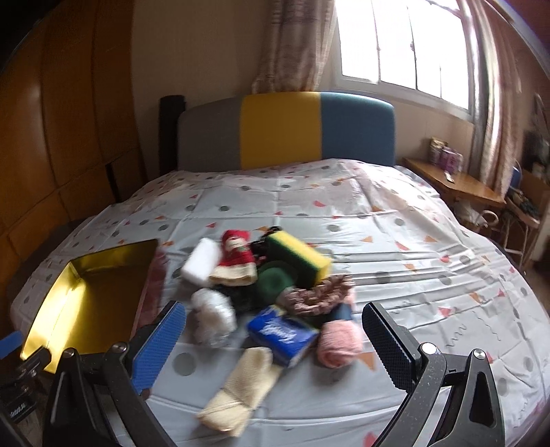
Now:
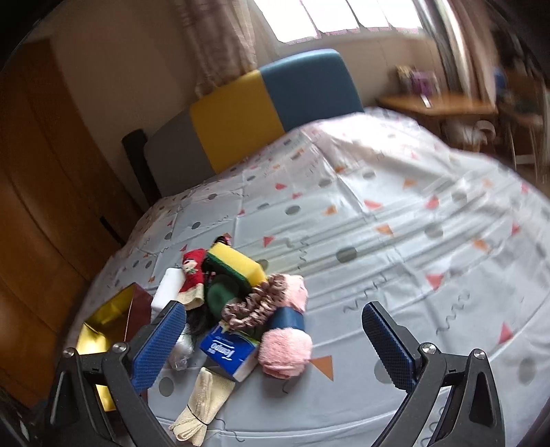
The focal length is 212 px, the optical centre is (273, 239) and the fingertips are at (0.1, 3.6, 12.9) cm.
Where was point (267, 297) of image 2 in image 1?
[337, 291]
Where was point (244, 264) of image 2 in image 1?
[315, 257]
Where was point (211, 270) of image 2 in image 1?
[261, 254]
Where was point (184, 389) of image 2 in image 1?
[211, 370]
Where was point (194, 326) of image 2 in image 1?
[240, 304]
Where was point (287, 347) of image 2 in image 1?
[352, 336]
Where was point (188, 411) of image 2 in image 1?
[225, 395]
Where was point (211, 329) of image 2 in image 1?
[261, 311]
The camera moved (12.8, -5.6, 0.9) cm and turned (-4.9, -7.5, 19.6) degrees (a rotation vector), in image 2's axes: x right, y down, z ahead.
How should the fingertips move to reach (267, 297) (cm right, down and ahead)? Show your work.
Same point in image 1: (337, 291)
Lens distortion: small
Corrected for the turn = (337, 291) rotated by (4.9, 7.5, -19.6) degrees = (379, 245)
Disparity in x = 379 - 267 = 112 px
Pixels from centre = 379 - 273 = 106 px
Depth = (focal length · move right - pixels from centre · move ahead) / disparity = (212 · 12.8 - 106 · 0.9) / 112 = (2713.6 - 95.4) / 112 = 2618.2 / 112 = 23.4 cm
Right of the camera ≈ -0.7 cm
Down from the camera ≈ 6.6 cm
From the fingertips = (right, down, depth) - fingertips = (-0.7, 6.6, 23.4) - (0.1, 3.6, 12.9) = (-0.8, 3.0, 10.5) cm
Between the fingers? no
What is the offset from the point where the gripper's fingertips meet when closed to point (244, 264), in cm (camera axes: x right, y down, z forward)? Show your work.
Same point in image 1: (315, 257)
Lens distortion: small
Corrected for the turn = (315, 257) rotated by (4.9, 7.5, -19.6) degrees = (345, 219)
Disparity in x = 345 - 244 = 101 px
Pixels from centre = 345 - 273 = 72 px
Depth = (focal length · move right - pixels from centre · move ahead) / disparity = (212 · 12.8 - 72 · 0.9) / 101 = (2713.6 - 64.8) / 101 = 2648.8 / 101 = 26.2 cm
Right of the camera = (x - centre x) · depth / focal length = (244 - 273) · 26.2 / 212 = -3.6 cm
Down from the camera = (y - centre y) · depth / focal length = (264 - 239) · 26.2 / 212 = 3.1 cm
From the fingertips = (right, down, depth) - fingertips = (-3.6, 3.1, 26.2) - (0.1, 3.6, 12.9) = (-3.7, -0.5, 13.3) cm
Between the fingers? no
